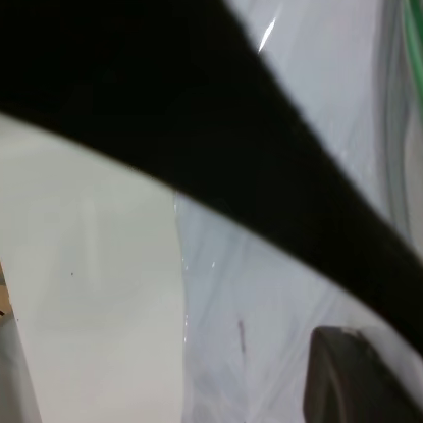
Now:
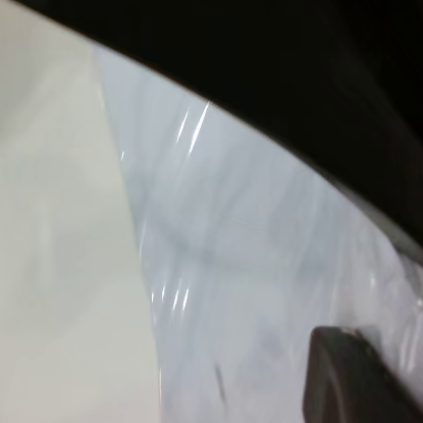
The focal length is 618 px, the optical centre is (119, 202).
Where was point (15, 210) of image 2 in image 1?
[58, 204]
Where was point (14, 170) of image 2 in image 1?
[57, 163]
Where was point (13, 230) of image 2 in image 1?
[56, 225]
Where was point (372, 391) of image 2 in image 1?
on the gripper
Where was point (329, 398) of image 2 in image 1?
on the gripper
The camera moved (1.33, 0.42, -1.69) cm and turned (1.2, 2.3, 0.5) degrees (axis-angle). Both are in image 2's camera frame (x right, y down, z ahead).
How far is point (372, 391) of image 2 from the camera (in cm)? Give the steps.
Same point in image 1: it moves with the camera, so can't triangulate
Estimated depth ≈ 9.9 cm
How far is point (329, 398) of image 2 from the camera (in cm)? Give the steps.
Same point in image 1: it moves with the camera, so can't triangulate
Estimated depth ≈ 11.7 cm
